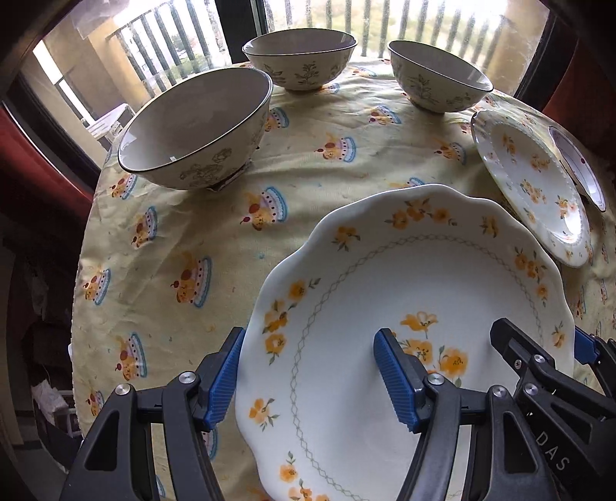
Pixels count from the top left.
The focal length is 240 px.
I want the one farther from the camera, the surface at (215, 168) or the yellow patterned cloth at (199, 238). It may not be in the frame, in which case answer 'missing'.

The yellow patterned cloth at (199, 238).

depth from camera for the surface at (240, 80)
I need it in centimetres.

Approx. 14.7cm.

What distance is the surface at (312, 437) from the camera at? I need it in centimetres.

Approx. 10.3cm.

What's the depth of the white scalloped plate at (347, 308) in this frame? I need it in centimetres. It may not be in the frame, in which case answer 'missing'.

Approx. 12.6cm.

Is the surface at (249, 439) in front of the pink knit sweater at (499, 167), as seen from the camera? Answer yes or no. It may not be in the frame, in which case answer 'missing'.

missing

